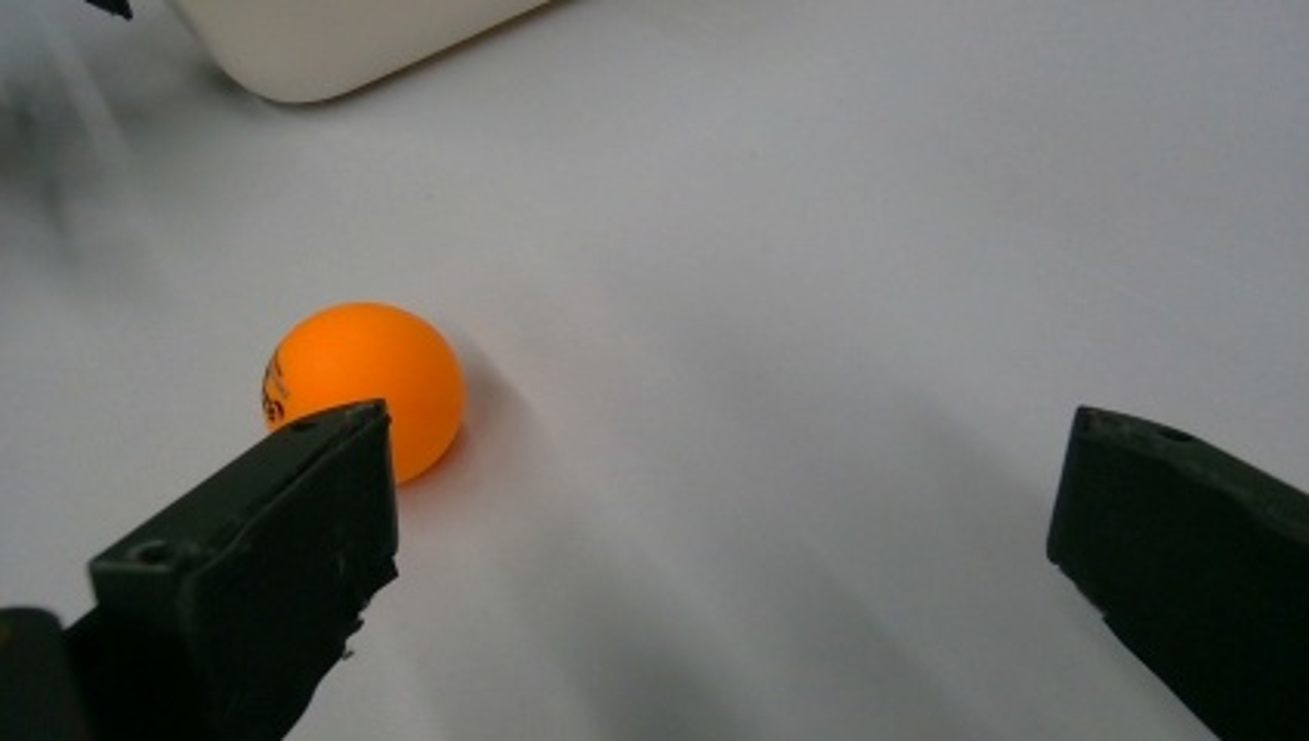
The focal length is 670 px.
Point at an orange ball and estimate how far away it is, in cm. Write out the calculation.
Position in the image: (362, 353)
Edges: (280, 345), (459, 421)
Apparent size = √((459 - 280)² + (421 - 345)²) = 194 px
True size ≈ 3.8 cm
Distance = focal length × true size / apparent size = 670 × 3.8 / 194 = 13.1 cm
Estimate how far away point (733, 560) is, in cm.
13.6
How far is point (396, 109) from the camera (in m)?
0.250
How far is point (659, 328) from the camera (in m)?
0.175
